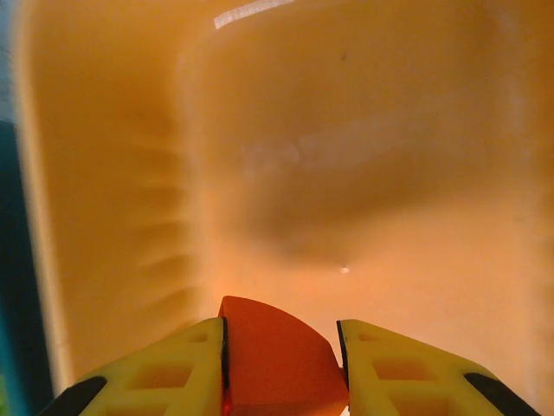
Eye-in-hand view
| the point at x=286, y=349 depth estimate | 8cm |
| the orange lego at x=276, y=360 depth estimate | 7cm |
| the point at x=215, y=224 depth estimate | 15cm |
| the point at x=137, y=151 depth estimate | 13cm |
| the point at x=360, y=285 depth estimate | 13cm |
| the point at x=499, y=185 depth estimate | 12cm |
